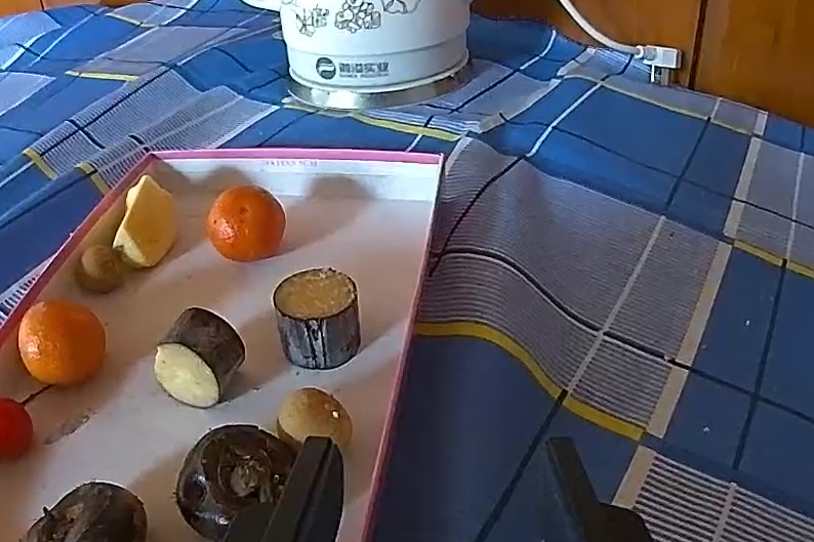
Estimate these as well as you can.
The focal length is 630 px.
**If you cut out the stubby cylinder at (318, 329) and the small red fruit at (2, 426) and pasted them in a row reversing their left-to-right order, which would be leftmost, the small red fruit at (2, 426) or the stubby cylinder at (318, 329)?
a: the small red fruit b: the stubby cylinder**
b

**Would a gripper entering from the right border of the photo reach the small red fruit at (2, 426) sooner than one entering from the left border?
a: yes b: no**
b

